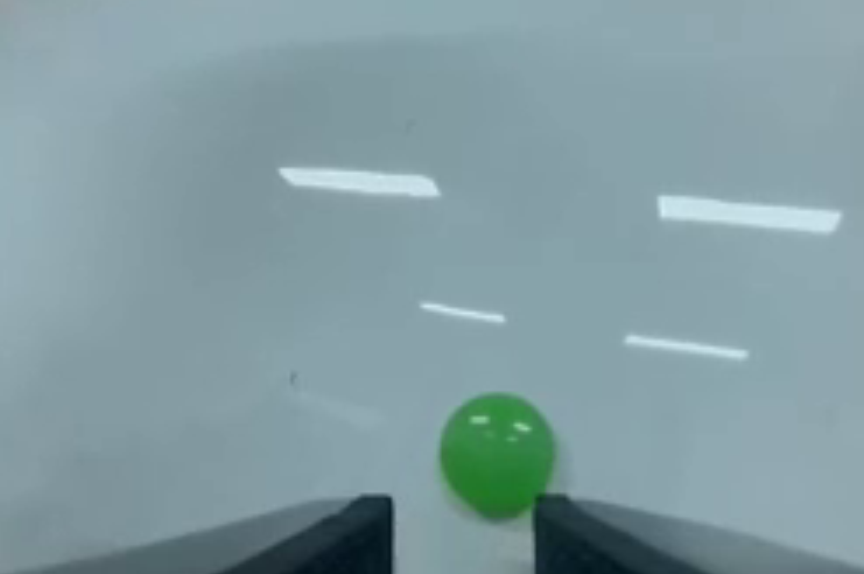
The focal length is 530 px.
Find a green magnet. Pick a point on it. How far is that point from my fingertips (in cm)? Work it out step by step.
Where the fingertips would meet: pixel (429, 481), depth ≈ 10.7 cm
Green magnet: pixel (494, 456), depth ≈ 12.8 cm
Ahead = object depth - fingertip depth = 12.8 - 10.7 = 2.1 cm
Right of the fingertips ≈ 1.5 cm
Down from the fingertips ≈ 0.4 cm
Distance = √(ahead² + right² + down²) = √(2.1² + 1.5² + 0.4²) = 2.6 cm
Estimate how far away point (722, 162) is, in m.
0.15
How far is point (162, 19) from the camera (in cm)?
28.5
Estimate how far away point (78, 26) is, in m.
0.33
